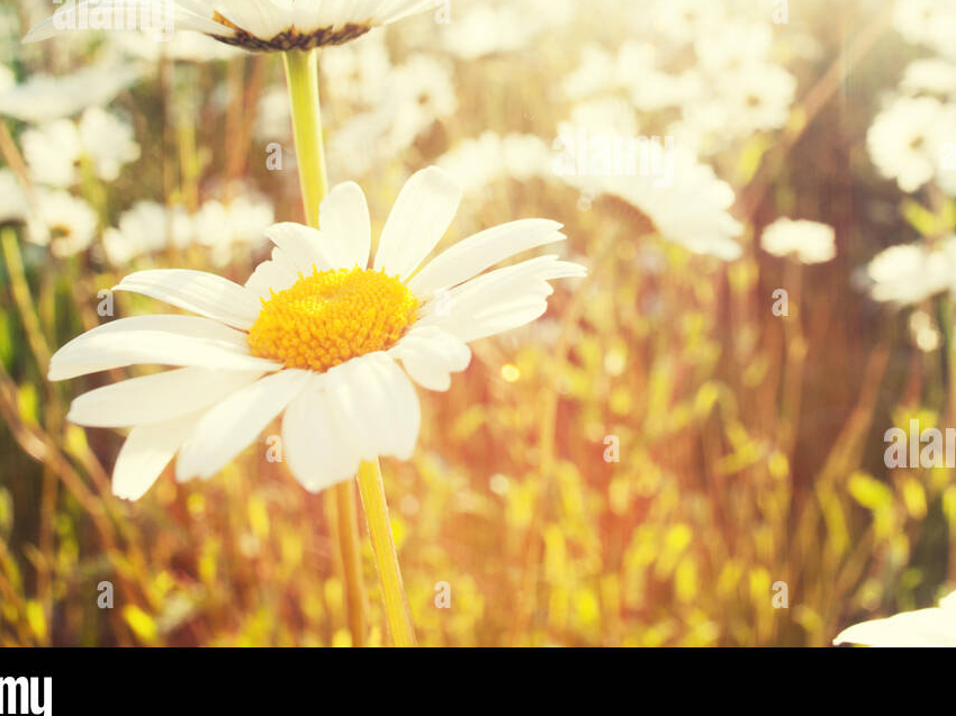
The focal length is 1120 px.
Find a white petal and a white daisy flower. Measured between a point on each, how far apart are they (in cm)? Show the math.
White petal: pixel (158, 347), depth: about 10.4 cm
White daisy flower: pixel (312, 338), depth: about 10.6 cm
Offset in the image plane: about 1.4 cm
Depth offset = 10.6 - 10.4 = 0.2 cm
Distance = sqrt(offset in the image plane^2 + depth offset^2) = sqrt(1.4^2 + 0.2^2) = 1.4 cm
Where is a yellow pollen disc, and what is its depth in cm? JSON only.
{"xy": [333, 318], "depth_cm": 10.7}
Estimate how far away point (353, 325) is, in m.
0.107
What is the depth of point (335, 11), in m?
0.122
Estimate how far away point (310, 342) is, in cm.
10.6
